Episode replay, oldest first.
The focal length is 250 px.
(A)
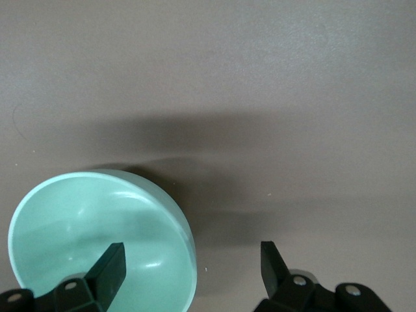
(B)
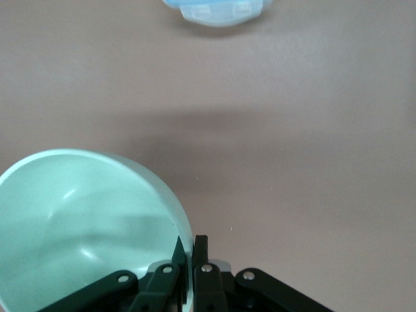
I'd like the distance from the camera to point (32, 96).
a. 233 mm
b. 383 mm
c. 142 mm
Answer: b
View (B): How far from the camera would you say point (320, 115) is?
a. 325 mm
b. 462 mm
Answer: a
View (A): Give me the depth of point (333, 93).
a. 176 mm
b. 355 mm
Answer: a
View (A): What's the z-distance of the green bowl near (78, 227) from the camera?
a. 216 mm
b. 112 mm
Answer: a
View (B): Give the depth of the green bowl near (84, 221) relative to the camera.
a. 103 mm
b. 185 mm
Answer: b
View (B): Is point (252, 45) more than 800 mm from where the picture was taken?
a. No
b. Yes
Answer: a
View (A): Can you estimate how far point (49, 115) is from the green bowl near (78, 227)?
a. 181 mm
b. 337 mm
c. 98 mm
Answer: c
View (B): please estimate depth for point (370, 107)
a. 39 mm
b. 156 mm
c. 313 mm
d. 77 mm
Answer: c
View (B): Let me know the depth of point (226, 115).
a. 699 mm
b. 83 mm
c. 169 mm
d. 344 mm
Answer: d
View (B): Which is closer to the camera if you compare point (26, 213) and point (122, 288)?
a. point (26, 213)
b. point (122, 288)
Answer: b
